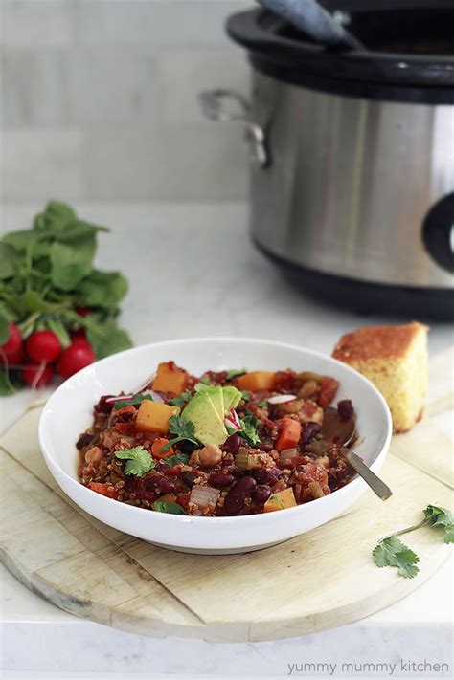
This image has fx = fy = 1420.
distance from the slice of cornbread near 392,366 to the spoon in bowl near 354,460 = 129mm.
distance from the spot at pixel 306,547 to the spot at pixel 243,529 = 62mm.
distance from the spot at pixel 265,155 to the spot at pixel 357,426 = 278mm.
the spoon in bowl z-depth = 789mm.
